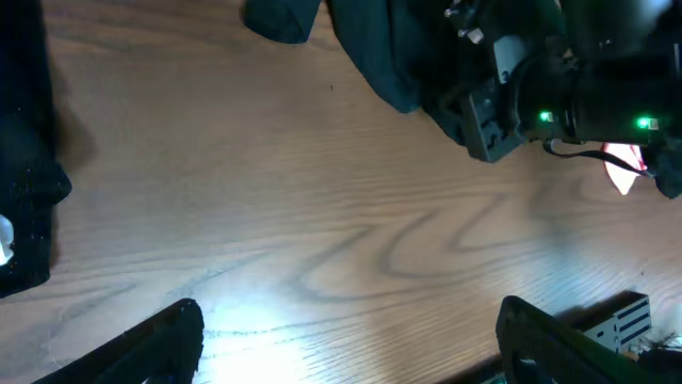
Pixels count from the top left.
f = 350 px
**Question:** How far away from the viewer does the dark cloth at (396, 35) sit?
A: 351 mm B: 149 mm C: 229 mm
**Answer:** A

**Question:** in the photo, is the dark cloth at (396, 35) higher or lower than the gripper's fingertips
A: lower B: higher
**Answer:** B

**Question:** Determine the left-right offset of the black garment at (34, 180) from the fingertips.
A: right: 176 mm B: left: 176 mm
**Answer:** B

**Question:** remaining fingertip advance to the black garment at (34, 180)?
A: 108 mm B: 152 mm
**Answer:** A

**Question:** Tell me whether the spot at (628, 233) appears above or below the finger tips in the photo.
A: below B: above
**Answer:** B

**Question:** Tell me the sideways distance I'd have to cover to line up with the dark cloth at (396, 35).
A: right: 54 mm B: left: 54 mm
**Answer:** A

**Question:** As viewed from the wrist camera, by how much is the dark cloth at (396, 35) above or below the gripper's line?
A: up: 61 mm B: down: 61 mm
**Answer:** A

